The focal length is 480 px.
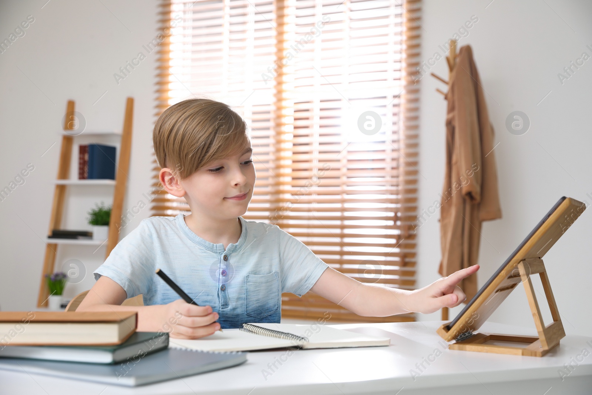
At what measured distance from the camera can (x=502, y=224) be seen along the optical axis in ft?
7.30

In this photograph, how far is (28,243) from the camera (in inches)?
128

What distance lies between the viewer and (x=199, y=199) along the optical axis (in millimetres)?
1045

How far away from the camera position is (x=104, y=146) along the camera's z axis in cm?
300

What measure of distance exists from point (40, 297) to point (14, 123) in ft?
4.05

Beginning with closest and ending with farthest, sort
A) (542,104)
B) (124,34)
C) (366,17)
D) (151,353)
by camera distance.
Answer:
1. (151,353)
2. (542,104)
3. (366,17)
4. (124,34)

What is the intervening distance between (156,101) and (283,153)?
0.93 metres

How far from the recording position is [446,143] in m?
2.08

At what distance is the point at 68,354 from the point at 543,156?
85.4 inches

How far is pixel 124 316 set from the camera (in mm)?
577

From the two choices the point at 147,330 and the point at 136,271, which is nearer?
the point at 147,330

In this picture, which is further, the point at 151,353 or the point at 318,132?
the point at 318,132

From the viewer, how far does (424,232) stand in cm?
248

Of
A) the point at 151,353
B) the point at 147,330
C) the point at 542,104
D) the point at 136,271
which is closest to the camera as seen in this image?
the point at 151,353

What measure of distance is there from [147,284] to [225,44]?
2.22 meters

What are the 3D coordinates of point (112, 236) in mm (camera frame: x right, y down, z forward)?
(-1142, 240, 2961)

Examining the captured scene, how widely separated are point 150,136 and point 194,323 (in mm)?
2554

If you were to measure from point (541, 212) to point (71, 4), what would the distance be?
323cm

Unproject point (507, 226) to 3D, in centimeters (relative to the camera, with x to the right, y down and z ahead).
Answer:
(99, 13, 222)

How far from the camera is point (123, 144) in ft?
9.95

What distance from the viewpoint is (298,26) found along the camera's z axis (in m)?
2.79

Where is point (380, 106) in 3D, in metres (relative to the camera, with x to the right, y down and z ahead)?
(0.46, -0.50, 2.58)
